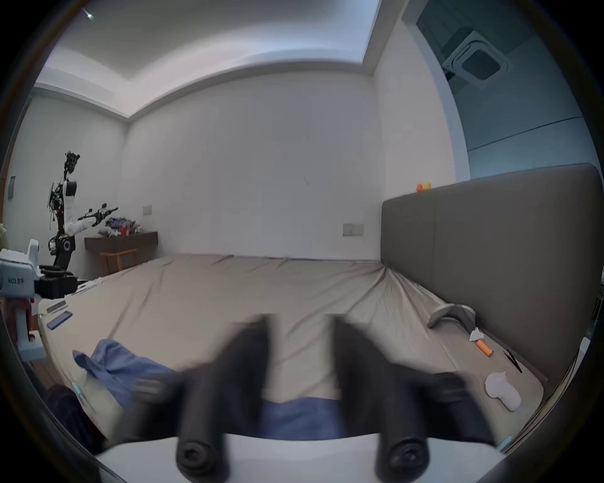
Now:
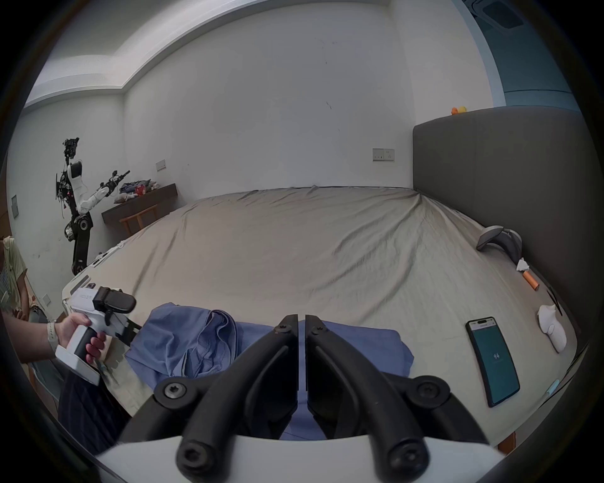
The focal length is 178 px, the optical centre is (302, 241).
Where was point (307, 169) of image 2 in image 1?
[281, 240]
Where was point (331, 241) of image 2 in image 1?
[286, 322]
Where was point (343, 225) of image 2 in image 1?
[302, 306]
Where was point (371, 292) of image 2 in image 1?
[310, 374]
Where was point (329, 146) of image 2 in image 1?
[303, 220]
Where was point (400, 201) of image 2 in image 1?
[363, 277]
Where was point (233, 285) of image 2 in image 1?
[196, 354]
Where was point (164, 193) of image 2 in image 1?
[146, 239]
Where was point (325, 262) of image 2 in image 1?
[276, 343]
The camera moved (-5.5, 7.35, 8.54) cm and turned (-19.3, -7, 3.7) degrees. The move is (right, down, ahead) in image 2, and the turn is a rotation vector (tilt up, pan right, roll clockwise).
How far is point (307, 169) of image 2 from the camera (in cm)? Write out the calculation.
Match in image 1: (281, 240)
Lens distortion: small
Corrected for the turn = (281, 240) rotated by (19.3, 7, -3.7) degrees = (300, 178)
Parallax in y = 178 - 169 = 9 px, too small to triangulate
Depth by eye: about 132.0 cm
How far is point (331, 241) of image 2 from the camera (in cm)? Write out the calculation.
Match in image 1: (286, 322)
Lens distortion: small
Corrected for the turn = (286, 322) rotated by (19.3, 7, -3.7) degrees = (311, 257)
Parallax in x = 311 - 331 = -20 px
Pixels from centre = 311 - 302 = 9 px
Depth = (focal length * move right - pixels from centre * move ahead) / parallax = (178 * (-5.5) - 9 * 8.54) / (-20) = (-979 - 76.86) / (-20) = -1055.86 / (-20) = 52.8 cm
